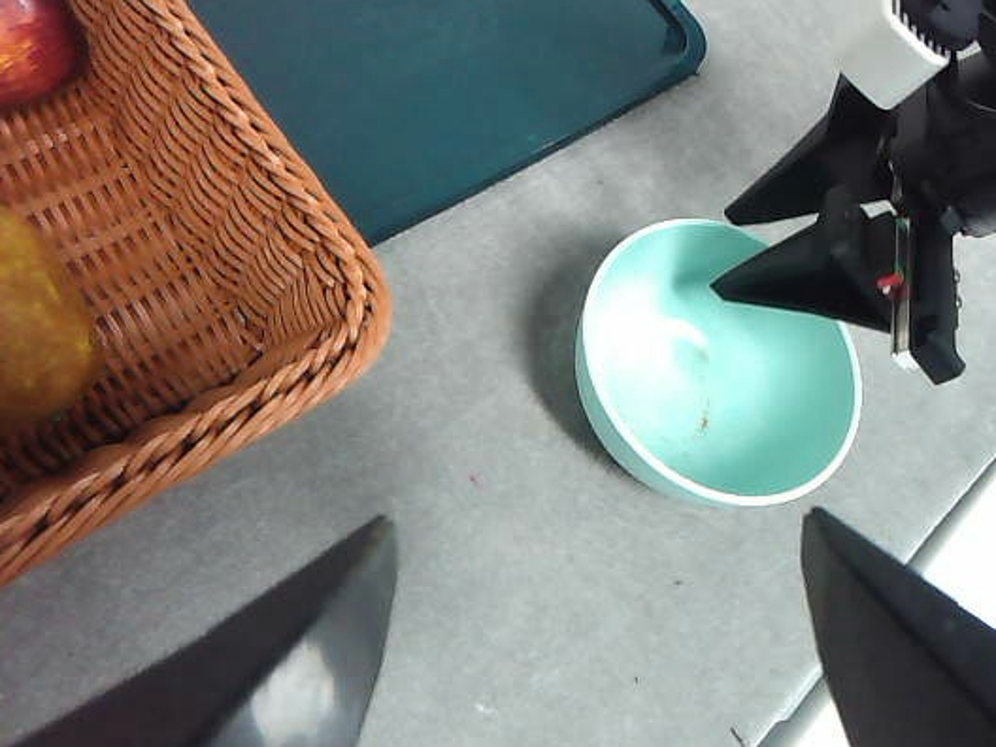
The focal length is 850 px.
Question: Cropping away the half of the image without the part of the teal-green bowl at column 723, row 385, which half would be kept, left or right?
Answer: Right

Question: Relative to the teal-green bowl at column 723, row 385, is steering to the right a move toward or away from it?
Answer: Toward

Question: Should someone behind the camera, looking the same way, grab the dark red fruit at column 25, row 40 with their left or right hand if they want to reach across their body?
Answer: Right

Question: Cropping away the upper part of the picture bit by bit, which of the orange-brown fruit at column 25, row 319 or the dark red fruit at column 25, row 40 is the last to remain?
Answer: The orange-brown fruit

